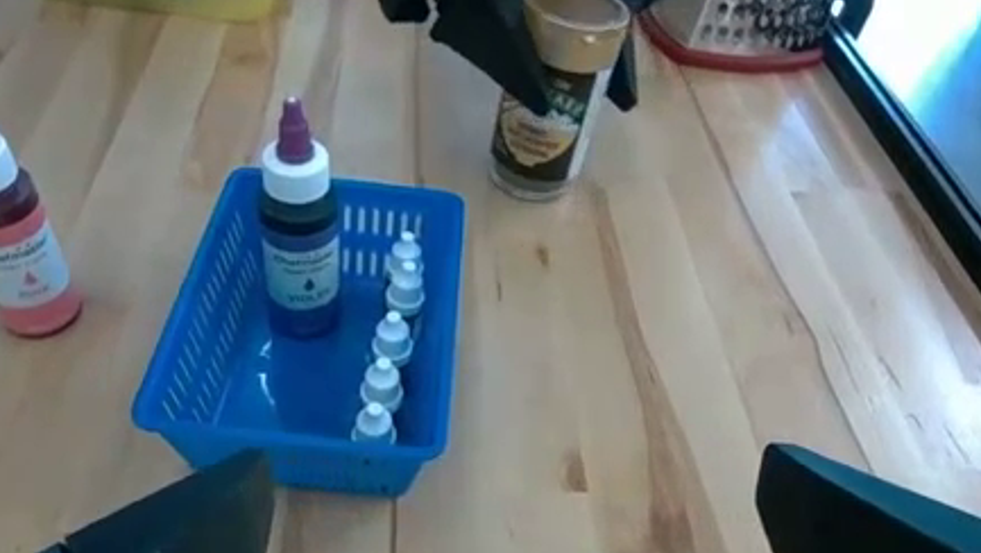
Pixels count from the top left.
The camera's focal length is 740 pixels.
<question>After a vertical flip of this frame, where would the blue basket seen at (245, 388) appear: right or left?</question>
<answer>left</answer>
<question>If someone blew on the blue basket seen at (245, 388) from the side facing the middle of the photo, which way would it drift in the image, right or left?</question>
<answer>left</answer>
